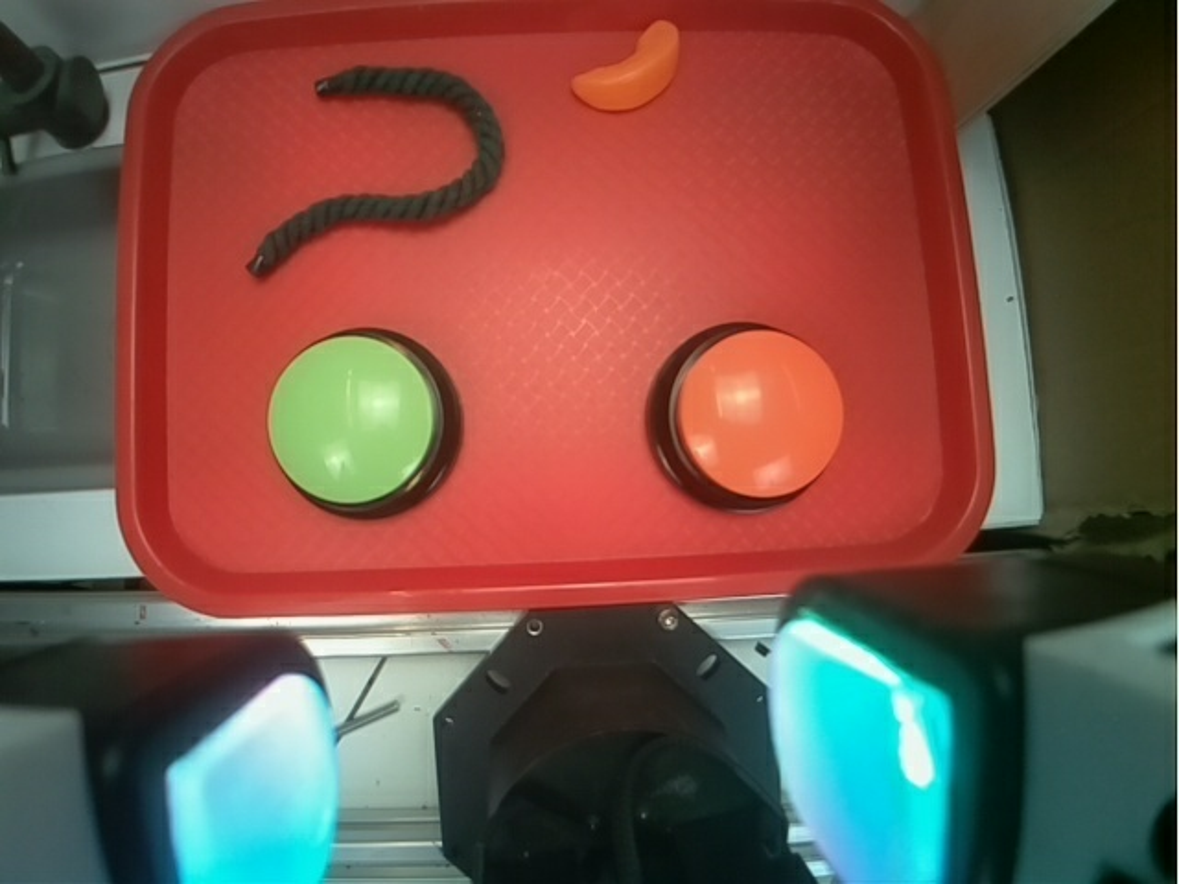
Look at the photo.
Input: What's the actual width across the green button near (358, 424)?
(A) 0.04 m (B) 0.02 m (C) 0.14 m (D) 0.07 m
Output: (D) 0.07 m
Input: Compute the depth of the green button near (358, 424) in camera coordinates.
(A) 0.09 m (B) 0.24 m (C) 0.15 m
Output: (B) 0.24 m
Input: camera to the orange crescent distance pls
(A) 0.14 m (B) 0.07 m (C) 0.28 m
Output: (C) 0.28 m
Input: What is the depth value of the orange button near (754, 413)?
(A) 1.00 m (B) 0.51 m (C) 1.99 m (D) 0.25 m
Output: (D) 0.25 m
